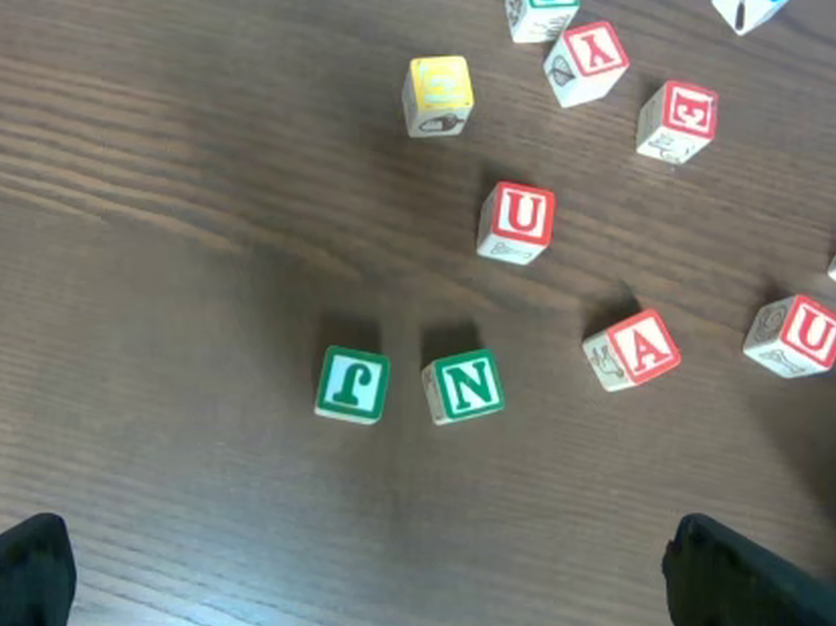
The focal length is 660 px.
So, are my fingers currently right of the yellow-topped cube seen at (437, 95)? No
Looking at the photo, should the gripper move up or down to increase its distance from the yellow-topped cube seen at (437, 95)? Down
